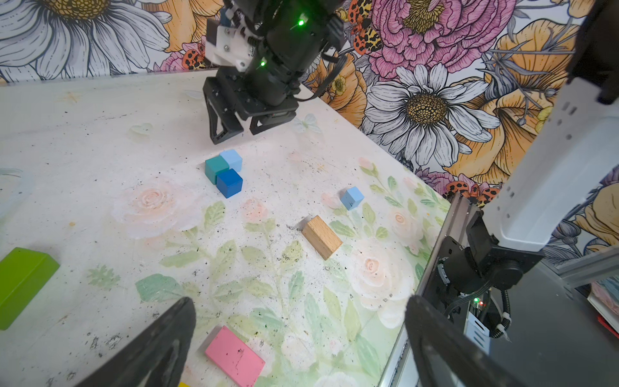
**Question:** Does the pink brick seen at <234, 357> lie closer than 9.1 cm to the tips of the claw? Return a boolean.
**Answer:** False

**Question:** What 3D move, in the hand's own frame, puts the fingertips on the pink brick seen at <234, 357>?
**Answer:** Left 7.0 cm; down 17.0 cm; forward 7.1 cm

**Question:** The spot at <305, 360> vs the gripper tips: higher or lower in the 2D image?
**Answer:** Lower

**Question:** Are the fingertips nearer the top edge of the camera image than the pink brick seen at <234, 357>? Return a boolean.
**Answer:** True

